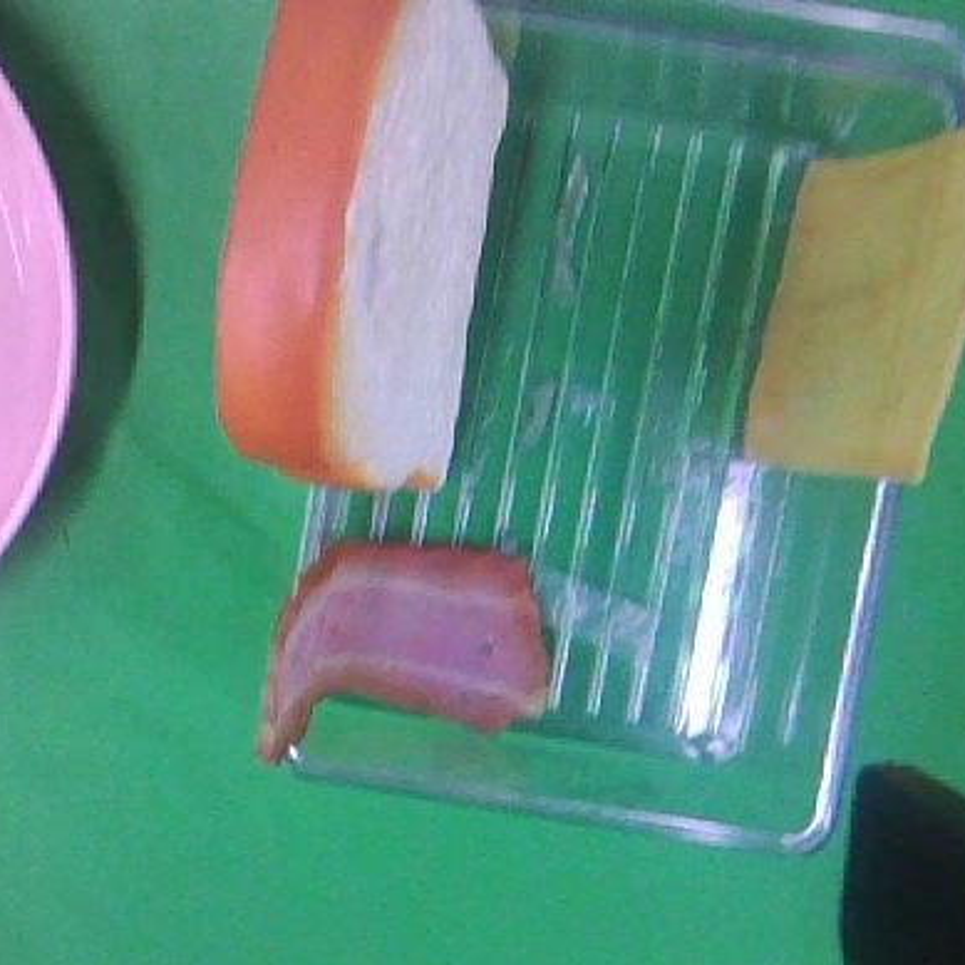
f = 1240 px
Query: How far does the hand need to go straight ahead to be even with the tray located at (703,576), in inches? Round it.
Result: approx. 8 in
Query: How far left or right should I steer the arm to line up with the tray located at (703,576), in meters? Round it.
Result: 0.09 m right
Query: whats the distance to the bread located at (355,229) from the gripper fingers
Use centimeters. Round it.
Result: approx. 11 cm
